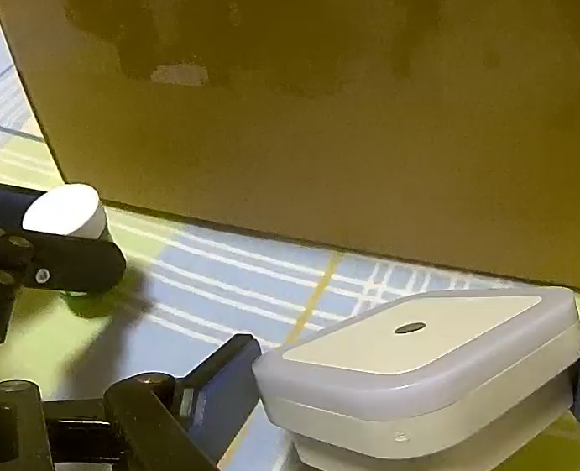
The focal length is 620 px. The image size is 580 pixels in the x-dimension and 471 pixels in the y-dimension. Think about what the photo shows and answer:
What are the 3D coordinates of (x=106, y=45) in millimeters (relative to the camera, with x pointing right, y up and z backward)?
(-66, 64, -206)

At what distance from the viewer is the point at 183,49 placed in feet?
0.633

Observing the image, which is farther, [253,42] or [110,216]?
[110,216]

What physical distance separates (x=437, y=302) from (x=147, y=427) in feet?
0.237

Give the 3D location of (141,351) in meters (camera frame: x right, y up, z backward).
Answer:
(-0.053, -0.041, -0.217)

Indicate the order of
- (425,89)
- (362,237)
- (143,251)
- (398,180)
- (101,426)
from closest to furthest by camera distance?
(101,426), (425,89), (398,180), (362,237), (143,251)

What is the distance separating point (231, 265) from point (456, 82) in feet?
0.380

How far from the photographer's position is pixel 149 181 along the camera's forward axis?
0.250 meters

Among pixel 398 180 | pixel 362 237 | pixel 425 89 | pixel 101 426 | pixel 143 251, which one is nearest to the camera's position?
pixel 101 426

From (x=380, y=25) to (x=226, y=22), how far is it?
48 mm

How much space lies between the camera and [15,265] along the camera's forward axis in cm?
16.4

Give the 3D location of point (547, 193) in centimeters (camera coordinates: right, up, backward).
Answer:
(7.6, 1.2, -17.5)

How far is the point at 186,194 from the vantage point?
0.246 m

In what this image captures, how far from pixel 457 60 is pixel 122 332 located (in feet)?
0.492

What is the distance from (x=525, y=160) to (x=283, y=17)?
0.265ft

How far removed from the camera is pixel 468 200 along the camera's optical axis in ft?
0.625

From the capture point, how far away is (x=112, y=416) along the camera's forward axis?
89 millimetres

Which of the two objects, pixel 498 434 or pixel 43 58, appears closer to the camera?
pixel 498 434

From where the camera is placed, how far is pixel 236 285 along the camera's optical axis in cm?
23.2

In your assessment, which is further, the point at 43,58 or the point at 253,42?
the point at 43,58

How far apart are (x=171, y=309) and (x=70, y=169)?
8.9 cm

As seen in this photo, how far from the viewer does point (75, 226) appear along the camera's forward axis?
20.7cm

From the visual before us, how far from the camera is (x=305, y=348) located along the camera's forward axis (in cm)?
12.2
